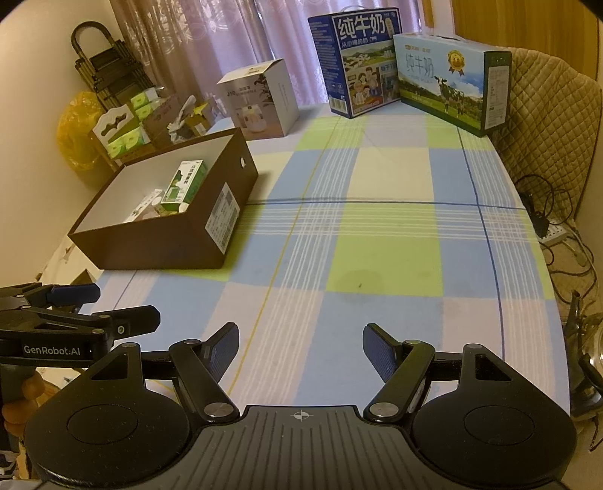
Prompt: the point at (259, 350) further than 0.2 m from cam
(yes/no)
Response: Yes

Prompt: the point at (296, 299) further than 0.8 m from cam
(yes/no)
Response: No

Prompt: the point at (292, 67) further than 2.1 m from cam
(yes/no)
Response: No

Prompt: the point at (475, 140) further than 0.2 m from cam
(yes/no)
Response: Yes

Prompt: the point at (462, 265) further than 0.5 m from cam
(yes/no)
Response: No

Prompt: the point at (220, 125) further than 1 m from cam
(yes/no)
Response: No

